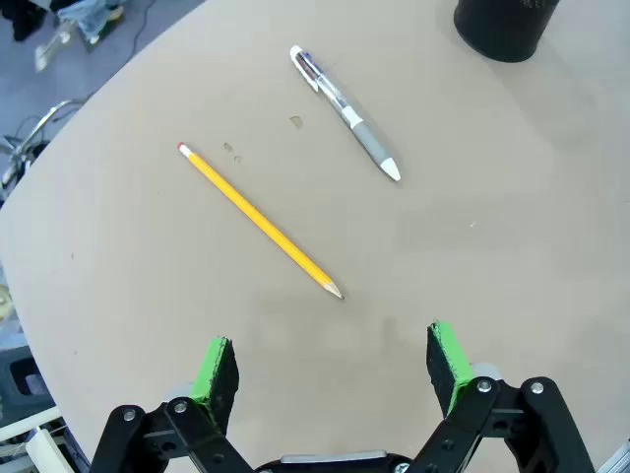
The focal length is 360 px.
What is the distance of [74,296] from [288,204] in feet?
0.755

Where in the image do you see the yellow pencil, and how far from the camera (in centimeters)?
(260, 222), 25.8 centimeters

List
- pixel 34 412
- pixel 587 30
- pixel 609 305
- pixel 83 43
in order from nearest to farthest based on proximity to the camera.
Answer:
pixel 609 305 < pixel 587 30 < pixel 34 412 < pixel 83 43

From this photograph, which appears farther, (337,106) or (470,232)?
(337,106)

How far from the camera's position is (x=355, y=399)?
23.7 cm

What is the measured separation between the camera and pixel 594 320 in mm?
211

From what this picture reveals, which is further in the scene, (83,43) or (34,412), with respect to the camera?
(83,43)

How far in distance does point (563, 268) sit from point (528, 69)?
0.168 metres

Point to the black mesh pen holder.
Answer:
(502, 25)

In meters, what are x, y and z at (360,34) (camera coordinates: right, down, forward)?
(0.040, -0.176, 0.270)

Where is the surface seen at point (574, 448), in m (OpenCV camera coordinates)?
(0.064, 0.051, 0.060)

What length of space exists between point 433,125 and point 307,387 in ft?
0.707

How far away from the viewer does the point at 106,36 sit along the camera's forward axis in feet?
4.975

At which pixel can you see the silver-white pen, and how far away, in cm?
(345, 111), 25.4 cm

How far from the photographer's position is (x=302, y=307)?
252mm

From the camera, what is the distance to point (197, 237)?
10.70 inches

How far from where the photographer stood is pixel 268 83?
0.277 meters

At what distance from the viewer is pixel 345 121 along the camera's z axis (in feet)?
0.845

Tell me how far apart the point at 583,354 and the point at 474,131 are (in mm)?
194

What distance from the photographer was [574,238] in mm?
221
